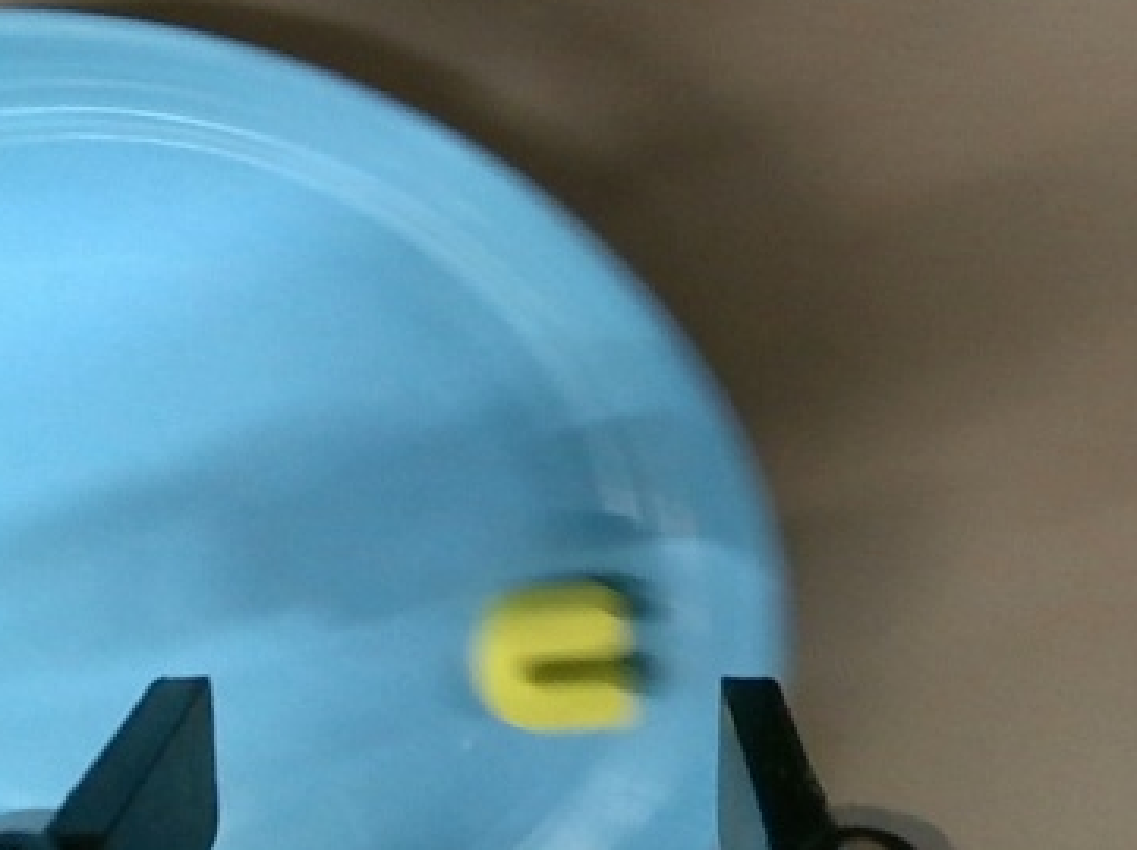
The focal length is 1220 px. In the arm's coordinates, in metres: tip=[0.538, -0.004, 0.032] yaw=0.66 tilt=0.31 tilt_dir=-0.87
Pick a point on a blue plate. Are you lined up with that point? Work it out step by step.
Blue plate: pixel (4, 366)
Going straight down, the gripper lands at: (473, 586)
Error right in the picture ≈ -0.066 m
Error up in the picture ≈ 0.040 m
Picture right, in the arm's axes = (cos(yaw), sin(yaw)) = (cos(0.66), sin(0.66)) = (0.790, 0.613)
Picture up, in the arm's axes = (-sin(yaw), cos(yaw)) = (-0.613, 0.790)
Move = error right × picture right + error up × picture up = -0.066 × (0.790, 0.613) + 0.040 × (-0.613, 0.790) = (-0.077, -0.009) m
Goal = tip + move = (0.538, -0.004) + (-0.077, -0.009) = (0.461, -0.013) m
Distance to move = √((-0.077)² + (-0.009)²) = 0.078 m
Lined up (within 0.02 m)? 0.078 ≥ 0.02, so no
